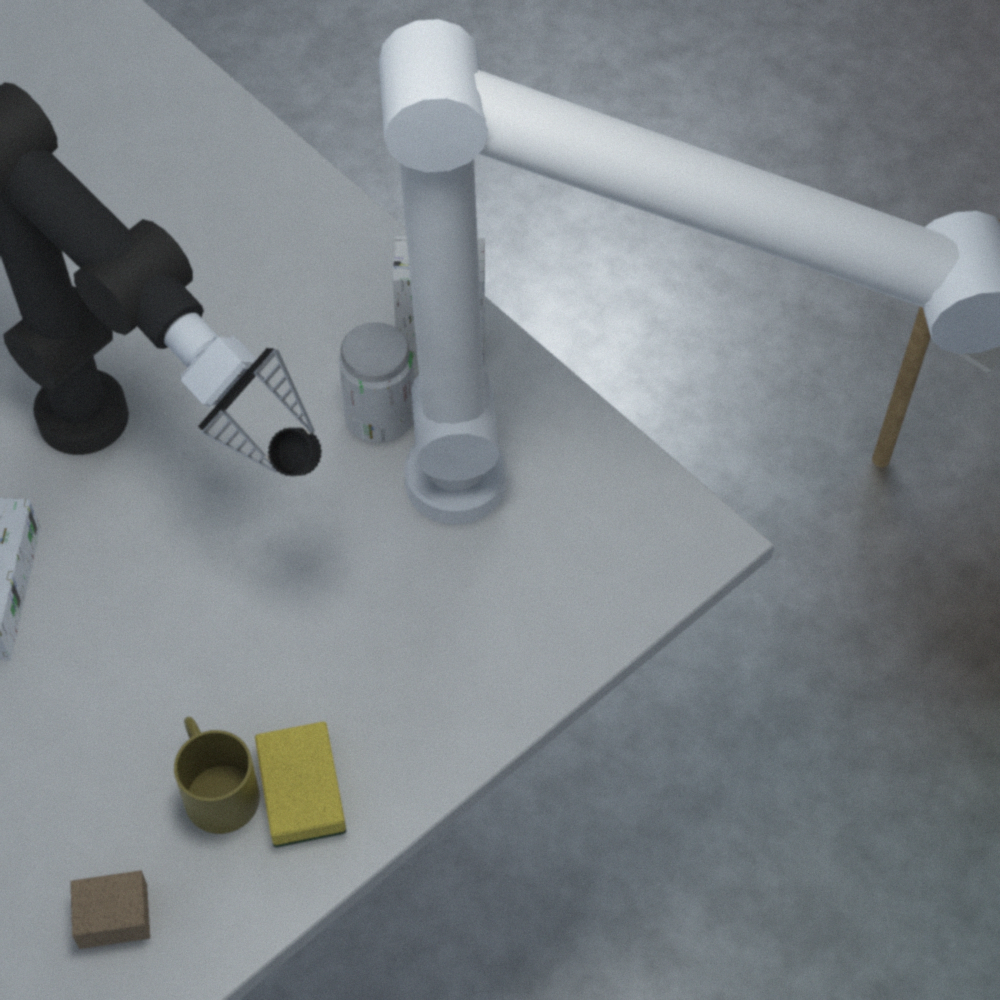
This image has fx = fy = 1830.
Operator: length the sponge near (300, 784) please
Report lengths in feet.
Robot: 0.4 feet.
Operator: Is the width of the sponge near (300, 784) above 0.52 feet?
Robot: No.
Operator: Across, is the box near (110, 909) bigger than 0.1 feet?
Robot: Yes.
